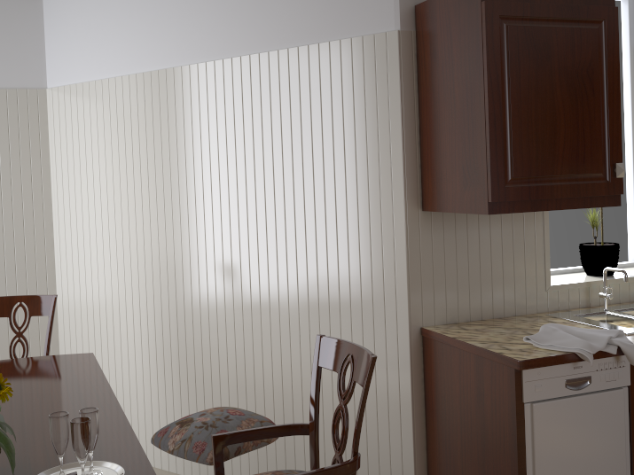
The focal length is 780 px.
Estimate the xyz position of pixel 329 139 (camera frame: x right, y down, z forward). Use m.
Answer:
(0.05, -0.39, 3.14)

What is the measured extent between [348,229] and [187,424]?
0.99 m

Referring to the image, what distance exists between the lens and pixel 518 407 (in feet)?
8.22

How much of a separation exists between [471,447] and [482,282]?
67cm

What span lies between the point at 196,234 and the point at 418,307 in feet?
3.80

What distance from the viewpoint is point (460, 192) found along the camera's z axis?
2.74 metres

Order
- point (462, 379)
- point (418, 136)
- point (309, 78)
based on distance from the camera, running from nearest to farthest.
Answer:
point (462, 379) < point (418, 136) < point (309, 78)

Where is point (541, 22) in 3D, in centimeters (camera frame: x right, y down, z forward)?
(75, -72, 262)

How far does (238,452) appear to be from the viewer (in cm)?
258

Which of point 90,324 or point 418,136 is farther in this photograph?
point 90,324

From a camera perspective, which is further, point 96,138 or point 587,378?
point 96,138

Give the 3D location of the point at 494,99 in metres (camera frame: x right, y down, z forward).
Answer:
(0.58, -0.45, 2.56)

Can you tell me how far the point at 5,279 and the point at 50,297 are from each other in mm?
993

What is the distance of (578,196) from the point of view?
2704 mm

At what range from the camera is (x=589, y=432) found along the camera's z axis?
260cm

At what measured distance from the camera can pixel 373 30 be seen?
118 inches

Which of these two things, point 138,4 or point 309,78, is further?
point 138,4

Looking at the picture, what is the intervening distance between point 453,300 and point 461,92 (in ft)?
2.75

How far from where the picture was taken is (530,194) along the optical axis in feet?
8.63

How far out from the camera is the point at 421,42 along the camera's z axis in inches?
115

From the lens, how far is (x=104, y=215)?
158 inches

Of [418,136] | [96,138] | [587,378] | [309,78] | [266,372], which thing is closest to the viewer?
[587,378]

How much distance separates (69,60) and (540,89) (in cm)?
257
